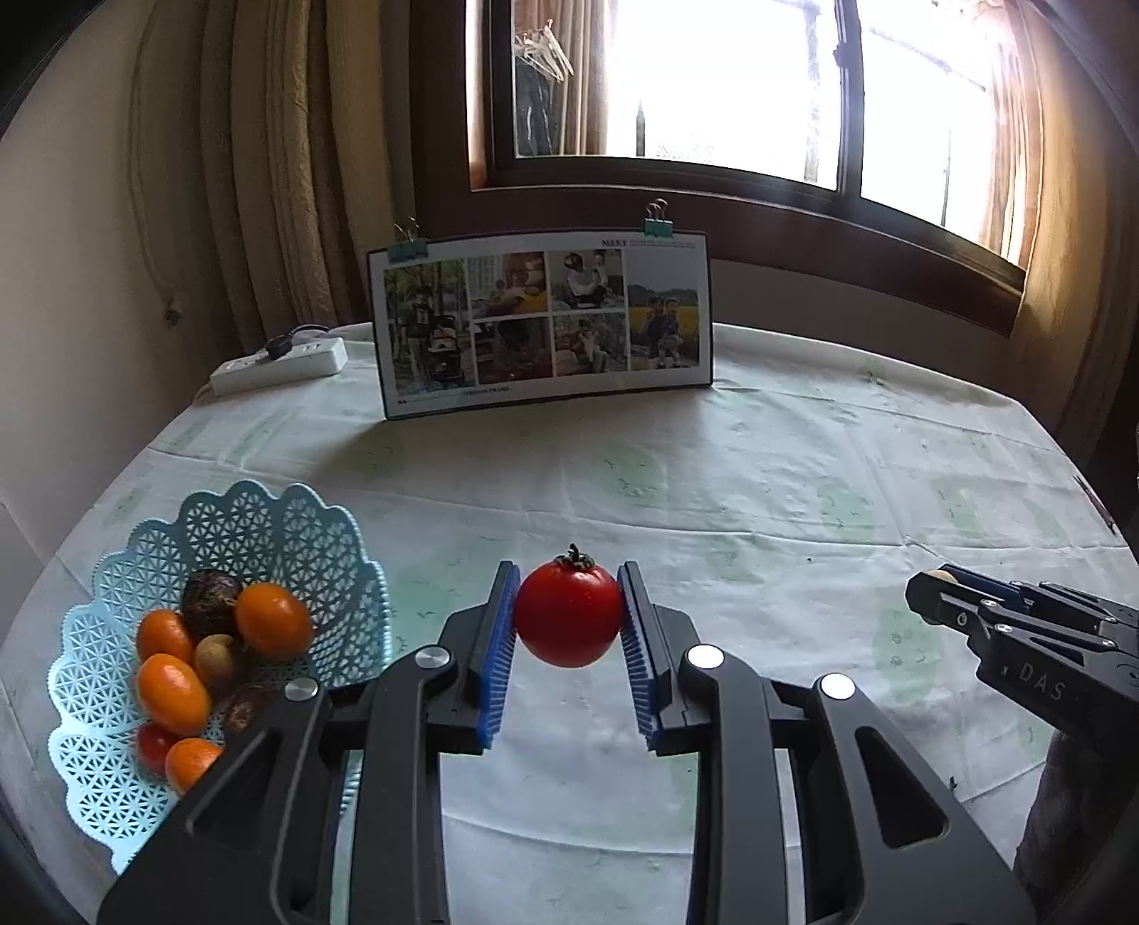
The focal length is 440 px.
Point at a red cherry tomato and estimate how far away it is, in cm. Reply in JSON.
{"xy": [567, 605], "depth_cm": 9.9}
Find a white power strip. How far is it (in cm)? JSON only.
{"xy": [318, 358], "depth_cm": 42.1}
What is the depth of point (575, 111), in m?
0.721
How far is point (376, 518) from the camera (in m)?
0.257
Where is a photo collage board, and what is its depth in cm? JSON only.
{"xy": [575, 313], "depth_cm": 34.9}
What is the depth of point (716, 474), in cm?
28.8
